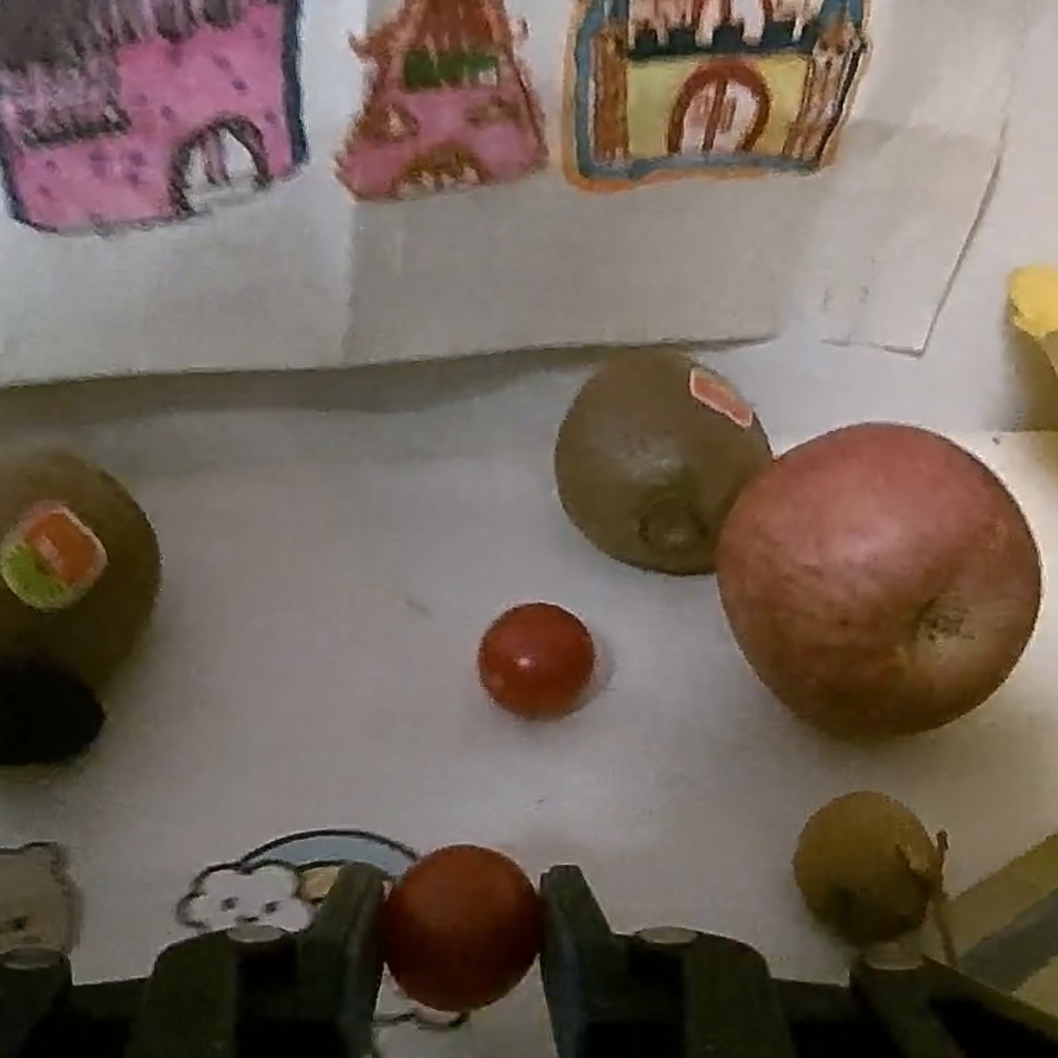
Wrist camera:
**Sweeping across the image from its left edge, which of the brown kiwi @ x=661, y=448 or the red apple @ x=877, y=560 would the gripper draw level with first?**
the brown kiwi

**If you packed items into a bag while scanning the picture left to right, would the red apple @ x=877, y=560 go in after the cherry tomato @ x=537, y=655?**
yes

